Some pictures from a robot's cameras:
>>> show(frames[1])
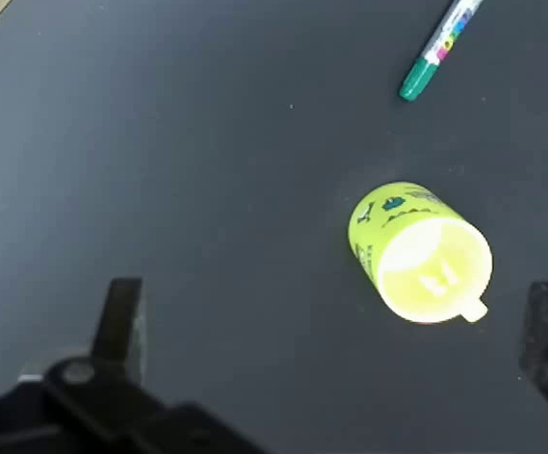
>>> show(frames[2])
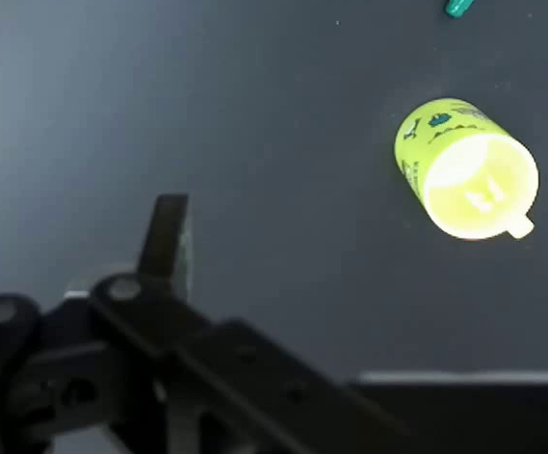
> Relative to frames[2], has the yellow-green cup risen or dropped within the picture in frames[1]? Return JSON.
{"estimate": "dropped"}
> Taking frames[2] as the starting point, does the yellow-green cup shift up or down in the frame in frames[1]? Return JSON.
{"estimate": "down"}
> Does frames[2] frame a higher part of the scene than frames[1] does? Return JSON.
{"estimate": "no"}
